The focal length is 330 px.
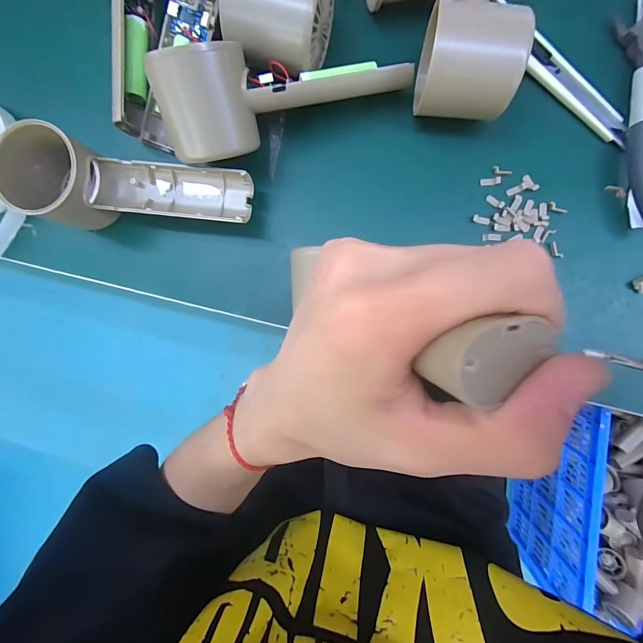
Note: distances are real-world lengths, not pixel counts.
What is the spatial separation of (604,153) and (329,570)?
362 millimetres

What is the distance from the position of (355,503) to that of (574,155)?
0.350m

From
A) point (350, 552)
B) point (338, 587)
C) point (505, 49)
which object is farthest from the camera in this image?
point (350, 552)

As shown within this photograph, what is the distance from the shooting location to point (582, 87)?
214 mm

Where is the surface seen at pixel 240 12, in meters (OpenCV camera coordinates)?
(-0.048, -0.182, 0.187)

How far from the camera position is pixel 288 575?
0.236 m

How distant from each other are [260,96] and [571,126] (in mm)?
209

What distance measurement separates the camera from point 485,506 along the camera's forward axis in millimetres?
338

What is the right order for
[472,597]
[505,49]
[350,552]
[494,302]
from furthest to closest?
[350,552] → [472,597] → [505,49] → [494,302]

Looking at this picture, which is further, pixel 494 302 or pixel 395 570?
pixel 395 570

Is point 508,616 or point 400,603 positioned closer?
point 508,616

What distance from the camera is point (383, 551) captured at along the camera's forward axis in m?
0.284

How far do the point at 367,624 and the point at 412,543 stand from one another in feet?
0.228

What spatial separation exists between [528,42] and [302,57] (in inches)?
5.02

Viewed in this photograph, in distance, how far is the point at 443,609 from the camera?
0.746 ft

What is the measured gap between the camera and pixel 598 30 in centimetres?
21.7

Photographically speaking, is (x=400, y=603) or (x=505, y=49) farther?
(x=400, y=603)

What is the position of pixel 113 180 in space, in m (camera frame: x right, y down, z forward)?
(-0.146, -0.100, 0.230)

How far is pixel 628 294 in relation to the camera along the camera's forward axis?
0.741ft

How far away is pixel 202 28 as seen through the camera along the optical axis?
214mm

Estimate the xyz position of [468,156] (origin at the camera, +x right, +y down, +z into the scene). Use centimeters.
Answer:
(10.3, -11.7, 22.8)

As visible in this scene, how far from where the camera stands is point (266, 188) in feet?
0.798

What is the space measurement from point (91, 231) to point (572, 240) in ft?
1.169
